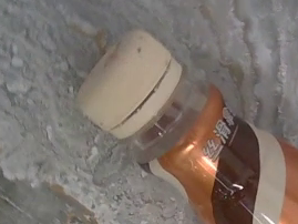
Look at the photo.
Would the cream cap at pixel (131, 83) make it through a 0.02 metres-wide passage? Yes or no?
no
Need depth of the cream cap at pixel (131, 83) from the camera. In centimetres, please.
about 12.3 centimetres
